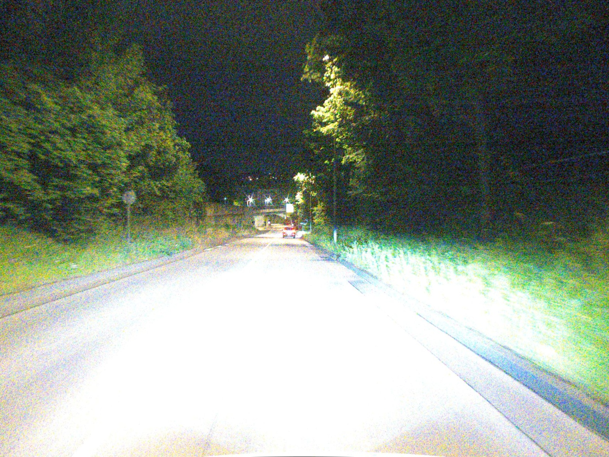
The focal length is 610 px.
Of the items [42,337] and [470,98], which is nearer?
[42,337]

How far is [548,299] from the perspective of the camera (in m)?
8.44

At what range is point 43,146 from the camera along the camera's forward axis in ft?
51.9

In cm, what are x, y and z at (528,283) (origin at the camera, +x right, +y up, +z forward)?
(381, -89, 1049)

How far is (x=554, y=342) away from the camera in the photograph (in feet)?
20.9

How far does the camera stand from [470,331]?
26.8 ft

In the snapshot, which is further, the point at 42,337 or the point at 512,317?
the point at 42,337

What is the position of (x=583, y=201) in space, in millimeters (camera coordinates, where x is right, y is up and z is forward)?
(5683, 532, 12571)

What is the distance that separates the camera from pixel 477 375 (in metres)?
6.41

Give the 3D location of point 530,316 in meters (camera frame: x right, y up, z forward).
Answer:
(2.89, -1.07, 7.89)

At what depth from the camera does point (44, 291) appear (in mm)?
13051

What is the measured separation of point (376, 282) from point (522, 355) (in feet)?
31.6

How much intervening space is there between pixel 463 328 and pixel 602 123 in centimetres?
1768

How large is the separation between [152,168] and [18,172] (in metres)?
12.6

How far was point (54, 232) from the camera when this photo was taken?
69.6 feet

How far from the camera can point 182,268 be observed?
21.8m

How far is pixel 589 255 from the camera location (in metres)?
9.93

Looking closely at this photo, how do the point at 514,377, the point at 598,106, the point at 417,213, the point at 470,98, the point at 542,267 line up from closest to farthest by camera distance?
the point at 514,377 → the point at 542,267 → the point at 470,98 → the point at 598,106 → the point at 417,213

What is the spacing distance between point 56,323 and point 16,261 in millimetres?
6643

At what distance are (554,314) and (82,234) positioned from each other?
17609 mm

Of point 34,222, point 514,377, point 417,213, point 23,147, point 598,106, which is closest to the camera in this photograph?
point 514,377

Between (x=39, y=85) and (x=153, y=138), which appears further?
(x=153, y=138)

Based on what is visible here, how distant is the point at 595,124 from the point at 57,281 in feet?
66.5
